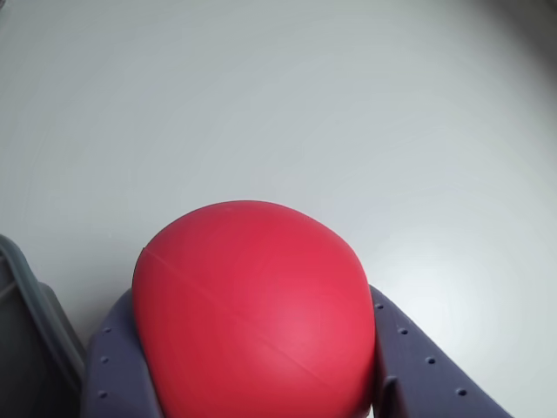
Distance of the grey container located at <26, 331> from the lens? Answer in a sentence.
The grey container located at <26, 331> sits 0.239 metres from the camera.
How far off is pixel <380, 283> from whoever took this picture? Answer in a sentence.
The camera sees pixel <380, 283> at a depth of 0.266 metres.
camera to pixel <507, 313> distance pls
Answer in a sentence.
Pixel <507, 313> sits 0.258 metres from the camera.
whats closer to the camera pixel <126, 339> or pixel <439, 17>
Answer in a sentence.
The nearer to the camera, of pixel <126, 339> and pixel <439, 17>, is pixel <126, 339>.
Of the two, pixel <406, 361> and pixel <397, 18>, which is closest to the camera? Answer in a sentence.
Between pixel <406, 361> and pixel <397, 18>, the one closer to the camera is pixel <406, 361>.
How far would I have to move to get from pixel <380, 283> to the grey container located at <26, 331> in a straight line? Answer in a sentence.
The actual distance between pixel <380, 283> and the grey container located at <26, 331> is close to 0.224 metres.
